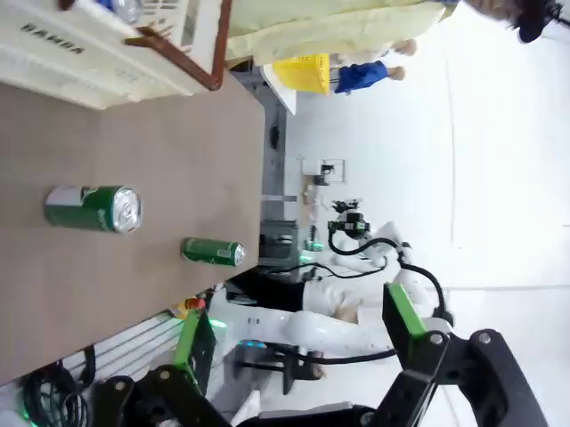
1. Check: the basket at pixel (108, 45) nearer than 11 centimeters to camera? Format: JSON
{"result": false}
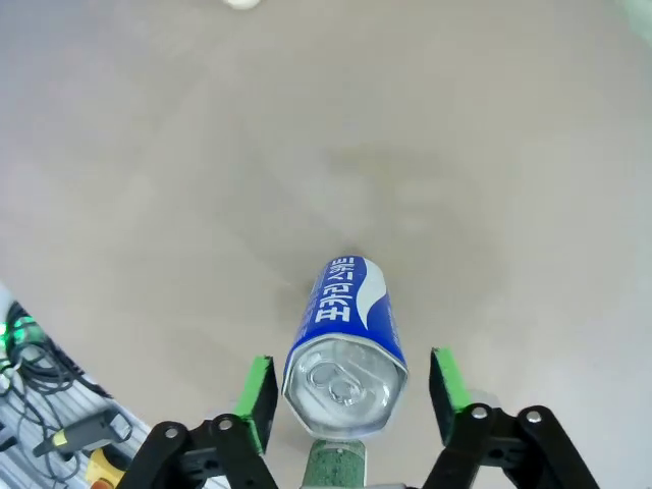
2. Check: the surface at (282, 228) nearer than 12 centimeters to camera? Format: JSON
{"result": false}
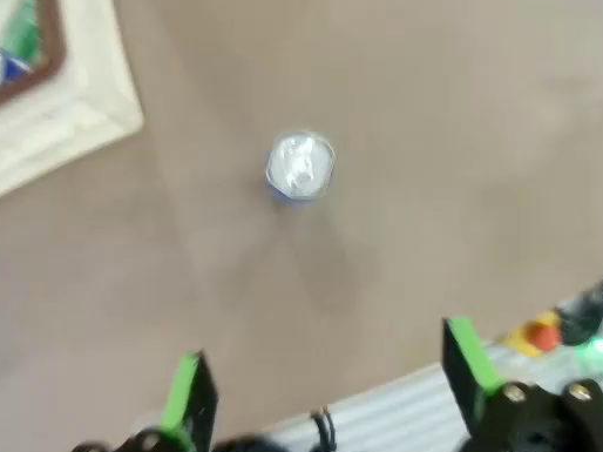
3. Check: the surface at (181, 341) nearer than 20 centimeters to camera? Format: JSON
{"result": false}
